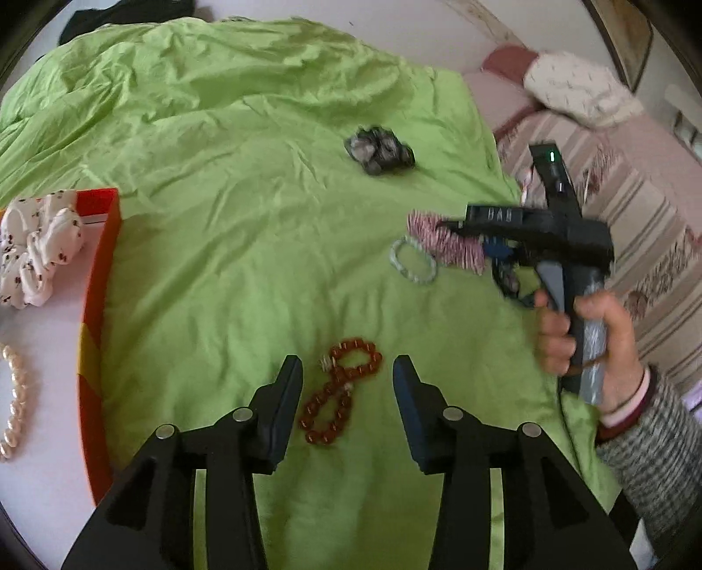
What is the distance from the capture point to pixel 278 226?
0.196 m

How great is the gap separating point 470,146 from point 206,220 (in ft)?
1.544

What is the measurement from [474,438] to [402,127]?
0.496 m

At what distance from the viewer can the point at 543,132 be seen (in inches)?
17.43

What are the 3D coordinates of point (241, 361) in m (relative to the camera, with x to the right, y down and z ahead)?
(-0.053, 0.033, 0.123)

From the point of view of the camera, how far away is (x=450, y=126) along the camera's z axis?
0.401m

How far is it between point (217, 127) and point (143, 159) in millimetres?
110

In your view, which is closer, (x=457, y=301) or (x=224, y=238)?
(x=224, y=238)

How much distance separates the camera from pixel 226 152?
0.809 ft

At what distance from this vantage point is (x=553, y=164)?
0.162 metres

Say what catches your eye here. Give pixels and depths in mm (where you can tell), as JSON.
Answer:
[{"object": "white floral scrunchie", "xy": [37, 248]}, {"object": "pale bead bracelet", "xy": [413, 261]}, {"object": "dark grey scrunchie", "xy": [380, 151], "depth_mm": 325}, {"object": "green sheet", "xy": [246, 184], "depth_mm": 217}, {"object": "plaid scrunchie", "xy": [443, 241], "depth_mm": 242}, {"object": "red bead bracelet", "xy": [340, 395]}]

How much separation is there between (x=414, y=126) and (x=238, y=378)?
19.18 inches

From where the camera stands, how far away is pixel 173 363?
10.8 cm

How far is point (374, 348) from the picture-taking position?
16.2 centimetres

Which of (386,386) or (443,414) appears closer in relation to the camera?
(443,414)

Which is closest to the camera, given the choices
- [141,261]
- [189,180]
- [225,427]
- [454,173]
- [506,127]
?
[225,427]

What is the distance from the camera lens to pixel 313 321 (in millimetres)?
154

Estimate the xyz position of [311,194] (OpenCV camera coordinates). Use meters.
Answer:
(-0.035, -0.093, 0.242)
